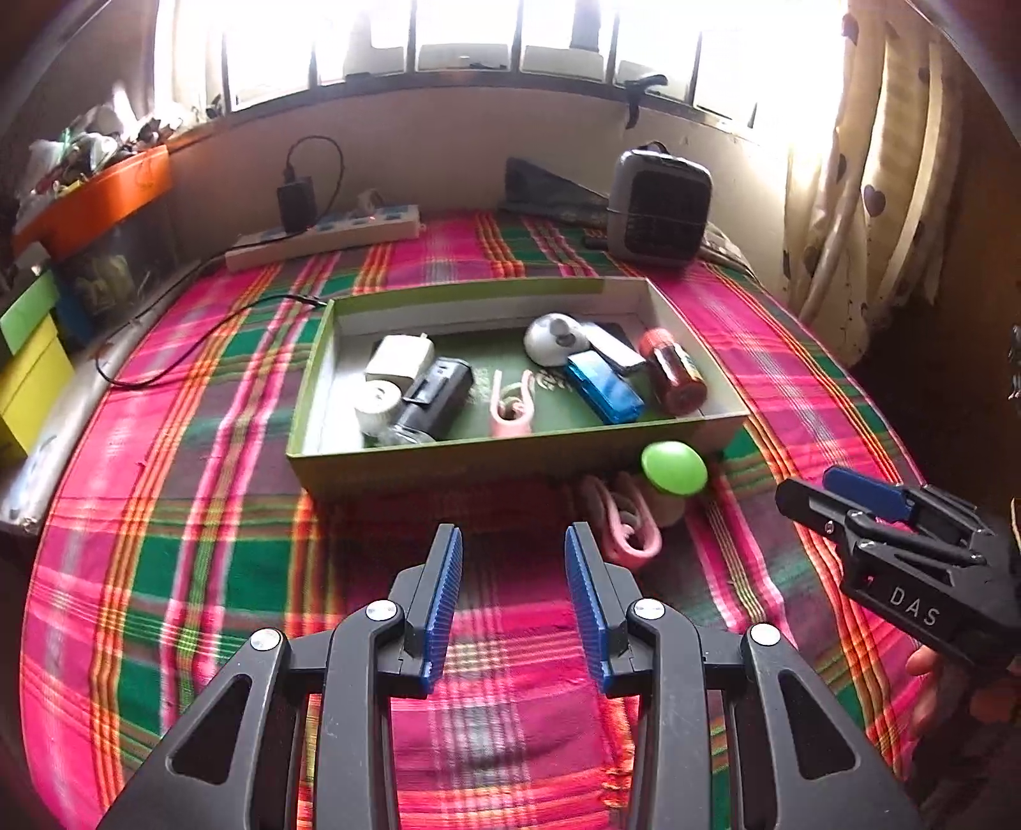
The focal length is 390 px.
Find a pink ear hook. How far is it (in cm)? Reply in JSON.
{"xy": [512, 407], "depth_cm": 21.4}
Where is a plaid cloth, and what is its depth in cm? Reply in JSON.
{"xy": [182, 537], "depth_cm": 15.5}
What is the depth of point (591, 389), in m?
0.227
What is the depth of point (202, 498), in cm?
17.3
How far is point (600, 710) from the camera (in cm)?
12.4
